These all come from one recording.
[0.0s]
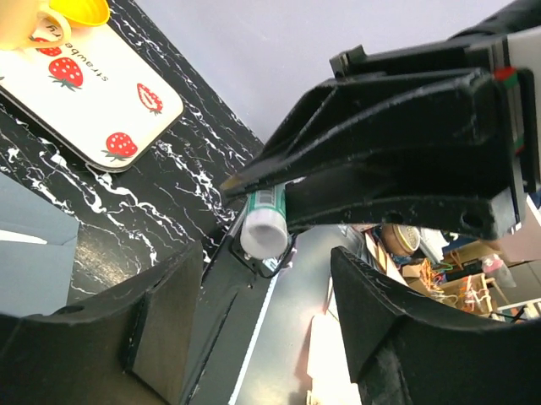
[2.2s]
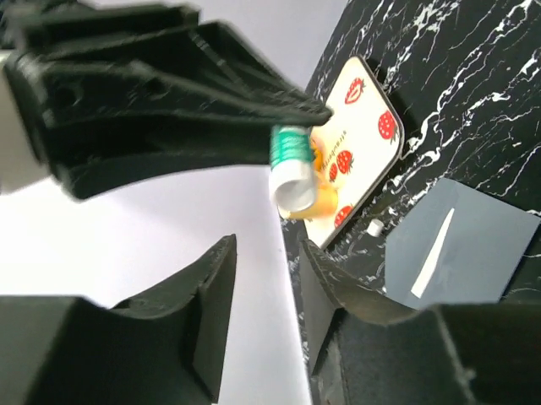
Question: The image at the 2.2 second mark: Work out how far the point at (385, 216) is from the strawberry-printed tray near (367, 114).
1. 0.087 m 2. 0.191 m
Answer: 2.

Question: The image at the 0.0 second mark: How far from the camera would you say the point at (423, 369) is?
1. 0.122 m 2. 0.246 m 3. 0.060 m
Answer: 3.

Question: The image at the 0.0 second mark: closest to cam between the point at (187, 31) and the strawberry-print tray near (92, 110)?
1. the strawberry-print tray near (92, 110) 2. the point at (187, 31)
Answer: 1.

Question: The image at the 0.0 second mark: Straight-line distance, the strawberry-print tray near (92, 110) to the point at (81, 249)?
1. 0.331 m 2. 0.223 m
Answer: 2.

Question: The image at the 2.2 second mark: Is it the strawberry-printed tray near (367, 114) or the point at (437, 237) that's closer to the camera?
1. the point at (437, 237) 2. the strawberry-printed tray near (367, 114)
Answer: 1.

